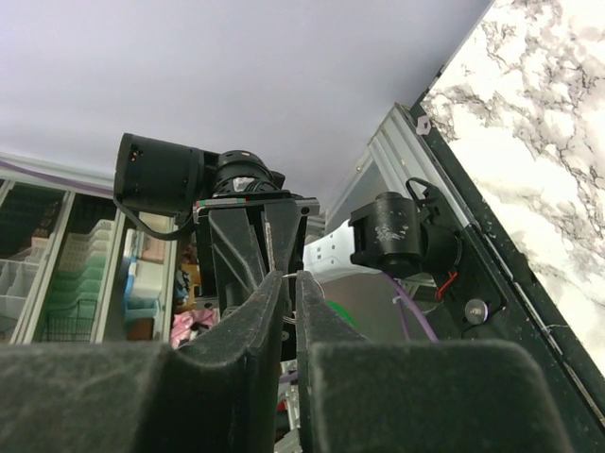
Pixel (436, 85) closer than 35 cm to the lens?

No

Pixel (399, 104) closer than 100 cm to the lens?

Yes

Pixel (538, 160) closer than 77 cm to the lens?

Yes

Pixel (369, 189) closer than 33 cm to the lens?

No

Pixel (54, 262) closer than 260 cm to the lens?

Yes

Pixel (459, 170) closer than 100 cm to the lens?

Yes

